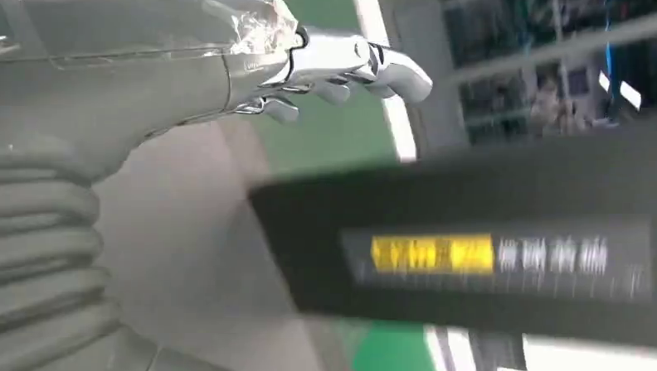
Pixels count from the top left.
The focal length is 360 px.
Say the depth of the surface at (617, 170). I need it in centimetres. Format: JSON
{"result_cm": 17.6}
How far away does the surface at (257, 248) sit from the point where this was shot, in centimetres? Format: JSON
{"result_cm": 34.2}
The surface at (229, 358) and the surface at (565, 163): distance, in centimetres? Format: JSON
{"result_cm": 29.2}
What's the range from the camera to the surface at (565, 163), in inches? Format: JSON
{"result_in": 7.4}
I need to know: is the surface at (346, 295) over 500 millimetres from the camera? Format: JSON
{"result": false}
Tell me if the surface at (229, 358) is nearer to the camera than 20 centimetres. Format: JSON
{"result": false}
